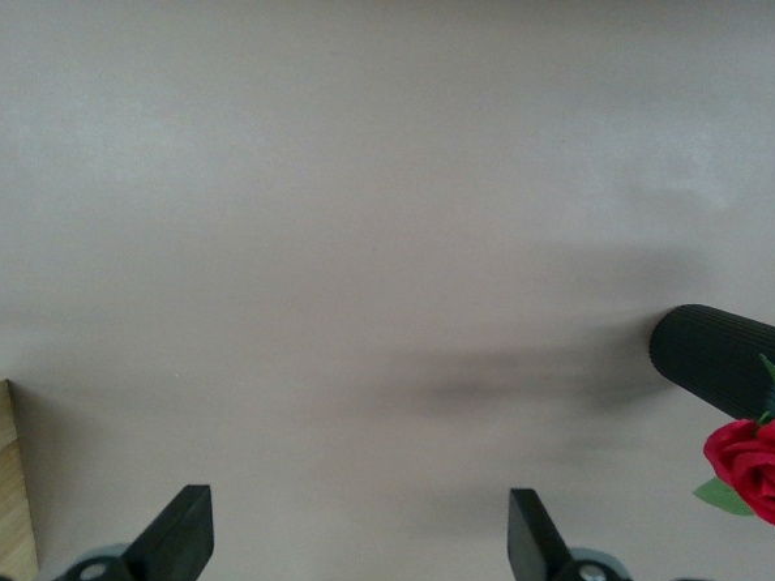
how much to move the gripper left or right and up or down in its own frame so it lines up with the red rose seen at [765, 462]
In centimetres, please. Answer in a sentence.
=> The sideways and vertical offset from the gripper's axis to the red rose seen at [765, 462] is 22.5 cm right and 4.0 cm down.
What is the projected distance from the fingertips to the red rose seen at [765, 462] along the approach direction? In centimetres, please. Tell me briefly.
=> Around 12.0 cm forward.
